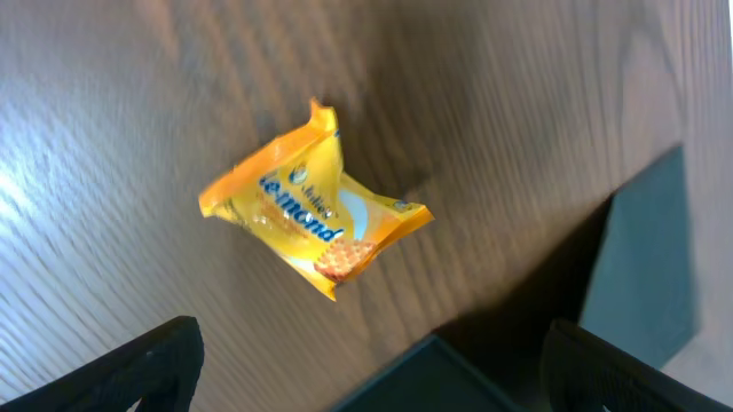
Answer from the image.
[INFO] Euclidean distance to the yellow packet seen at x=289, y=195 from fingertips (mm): 66
